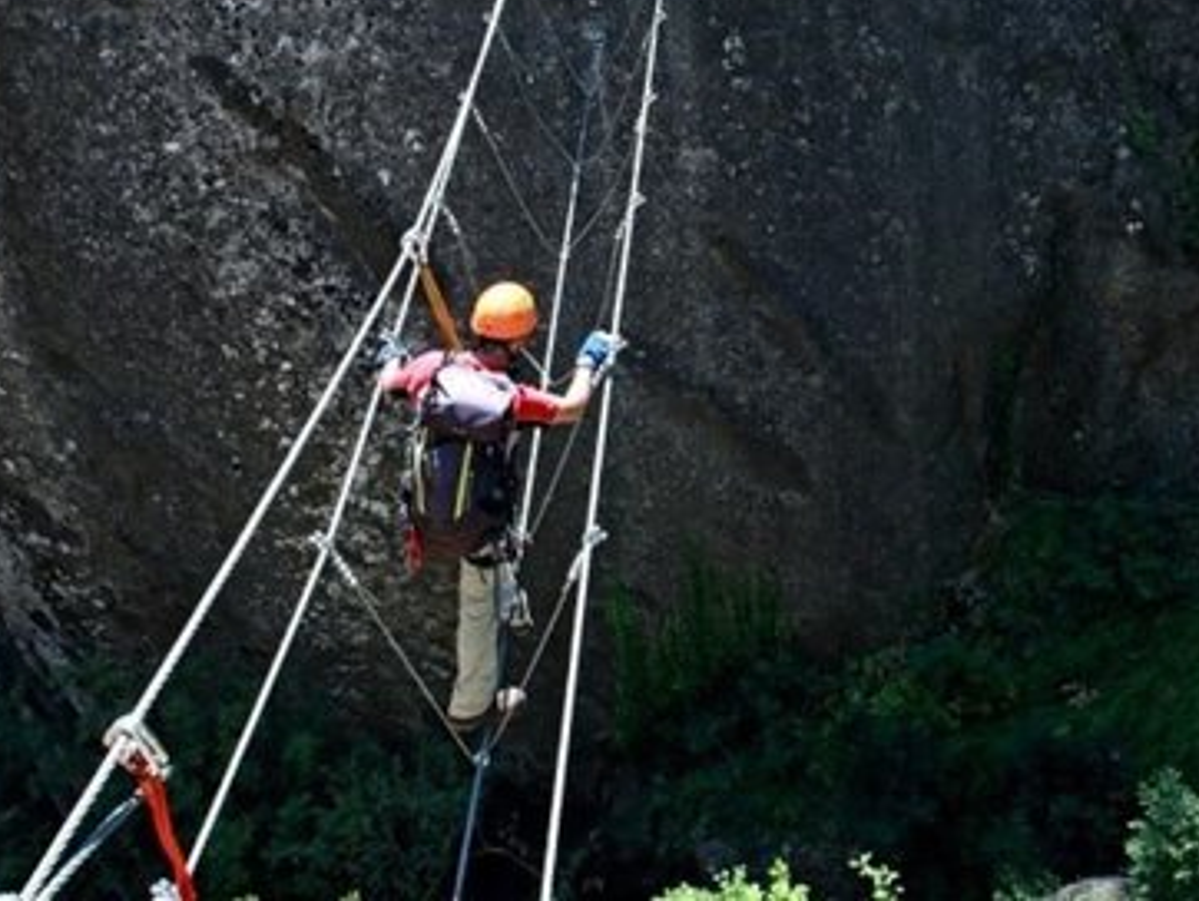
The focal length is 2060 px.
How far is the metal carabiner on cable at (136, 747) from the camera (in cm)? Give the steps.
Endpoints: (115, 720), (165, 780)
True size ≈ 19.1 cm
Size in pixels = √((165 − 115)² + (780 − 720)²) = 78 px
Distance = focal length × true size ÷ size in pixels = 2060 × 19.1 ÷ 78 = 504.4 cm
